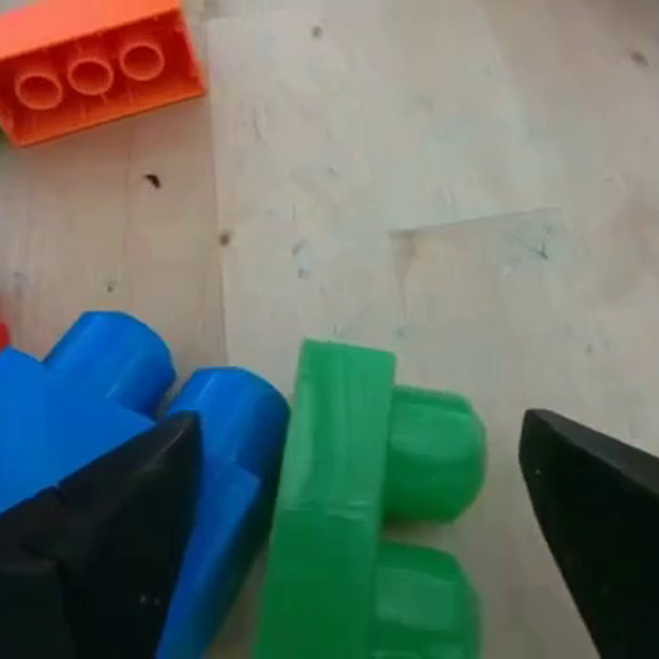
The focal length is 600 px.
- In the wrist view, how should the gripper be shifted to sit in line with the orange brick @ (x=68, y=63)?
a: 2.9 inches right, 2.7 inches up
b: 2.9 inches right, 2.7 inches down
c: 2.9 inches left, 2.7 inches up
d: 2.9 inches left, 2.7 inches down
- c
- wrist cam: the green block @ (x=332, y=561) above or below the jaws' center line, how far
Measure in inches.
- 0.5 inches down.
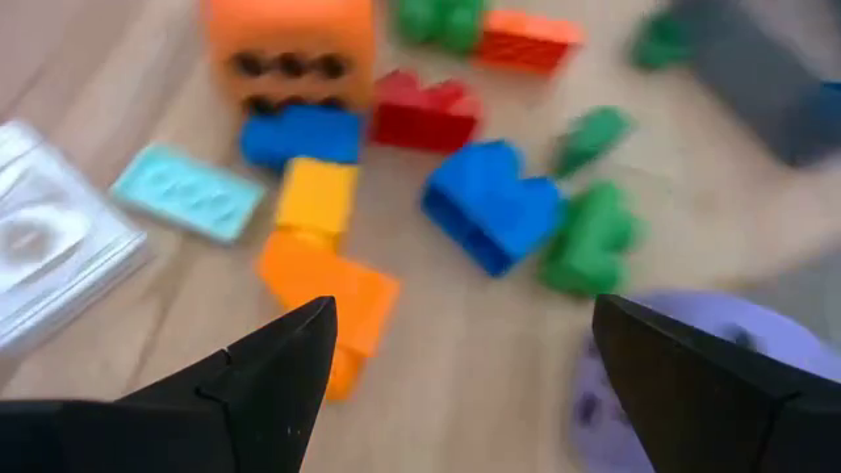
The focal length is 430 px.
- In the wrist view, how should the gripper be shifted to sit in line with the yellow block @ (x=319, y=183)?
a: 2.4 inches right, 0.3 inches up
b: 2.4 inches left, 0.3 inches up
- b
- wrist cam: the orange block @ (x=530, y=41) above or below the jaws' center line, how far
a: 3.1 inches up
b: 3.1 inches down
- a
